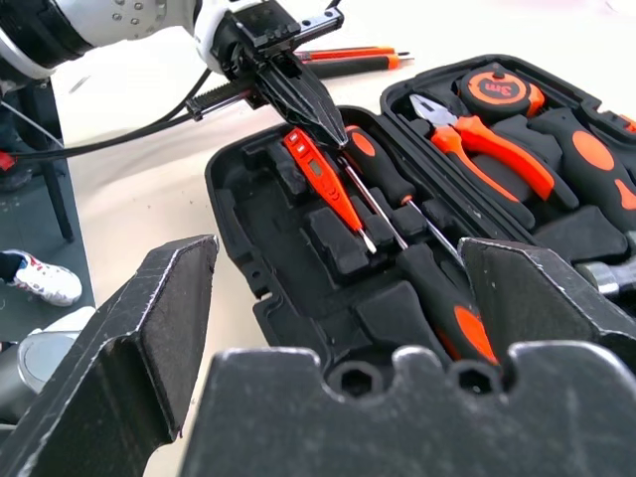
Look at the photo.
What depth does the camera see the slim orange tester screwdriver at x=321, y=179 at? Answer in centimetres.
27.4 centimetres from the camera.
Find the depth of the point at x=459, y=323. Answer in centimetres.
20.3 centimetres from the camera.
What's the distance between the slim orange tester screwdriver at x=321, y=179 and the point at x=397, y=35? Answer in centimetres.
Approximately 28.1 centimetres.
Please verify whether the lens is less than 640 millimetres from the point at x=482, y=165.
yes
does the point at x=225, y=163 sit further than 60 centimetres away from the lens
no
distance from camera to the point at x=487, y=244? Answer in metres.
0.090 metres from the camera.
